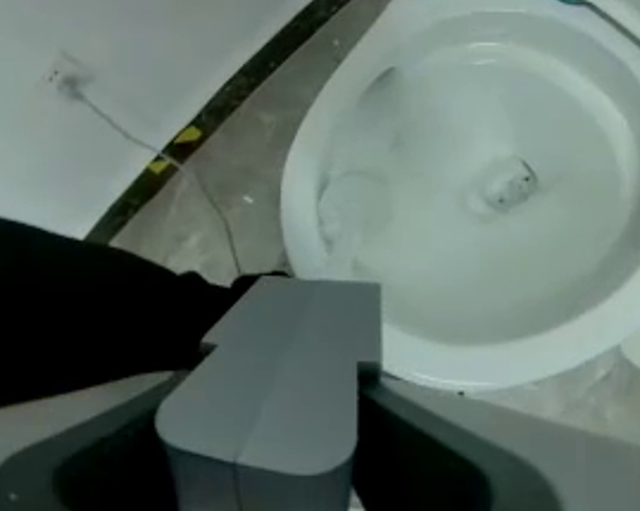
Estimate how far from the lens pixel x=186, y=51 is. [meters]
It's about 0.672 meters away.

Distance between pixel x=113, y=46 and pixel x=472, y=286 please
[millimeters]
749 millimeters

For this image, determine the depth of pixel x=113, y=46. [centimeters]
56.0 centimeters.

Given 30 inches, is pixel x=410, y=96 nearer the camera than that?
yes

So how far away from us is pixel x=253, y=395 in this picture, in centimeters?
Looks like 9.4 centimeters.

